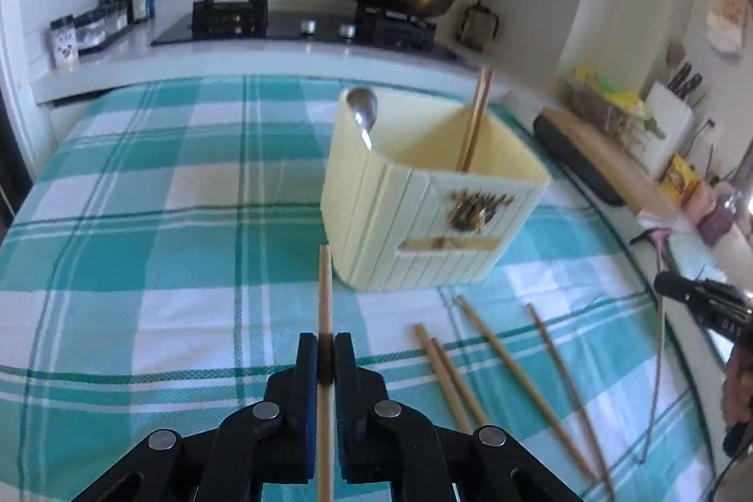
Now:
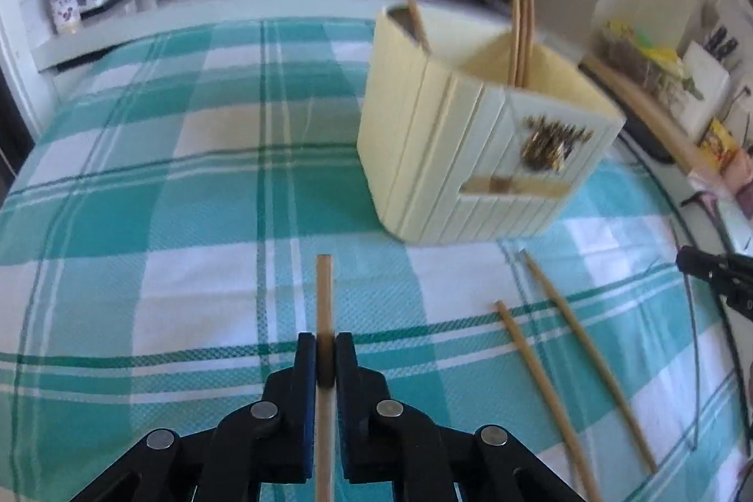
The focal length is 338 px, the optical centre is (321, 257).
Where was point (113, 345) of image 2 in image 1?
[115, 366]
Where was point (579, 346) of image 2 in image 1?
[510, 375]
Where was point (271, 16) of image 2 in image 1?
[253, 72]
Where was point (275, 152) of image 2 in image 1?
[251, 210]
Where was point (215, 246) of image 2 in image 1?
[200, 289]
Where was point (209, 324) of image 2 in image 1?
[195, 352]
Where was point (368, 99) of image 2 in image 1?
[330, 165]
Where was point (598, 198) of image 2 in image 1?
[542, 244]
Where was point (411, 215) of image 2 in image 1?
[359, 268]
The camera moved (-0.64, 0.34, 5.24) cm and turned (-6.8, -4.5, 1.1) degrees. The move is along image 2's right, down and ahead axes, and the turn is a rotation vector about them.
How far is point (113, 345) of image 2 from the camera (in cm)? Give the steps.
In image 1: (115, 366)
Lens distortion: too large to triangulate
Depth ≈ 17.0 cm
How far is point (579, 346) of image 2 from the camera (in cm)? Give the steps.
In image 1: (510, 375)
Lens distortion: too large to triangulate
Depth ≈ 18.6 cm
